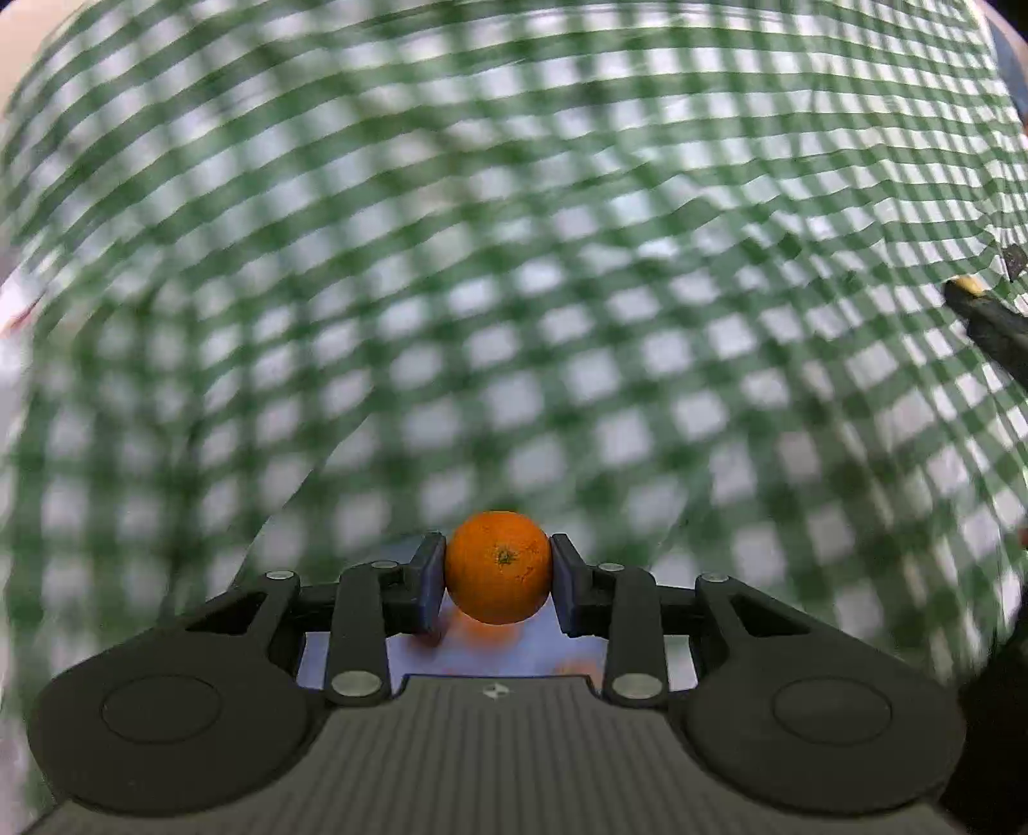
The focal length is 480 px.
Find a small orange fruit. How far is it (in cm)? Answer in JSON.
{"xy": [498, 555], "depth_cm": 13.0}
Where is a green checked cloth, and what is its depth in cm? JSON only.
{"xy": [372, 273], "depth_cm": 41.4}
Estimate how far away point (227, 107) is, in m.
0.31
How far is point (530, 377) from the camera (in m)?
0.35
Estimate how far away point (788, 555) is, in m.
0.25
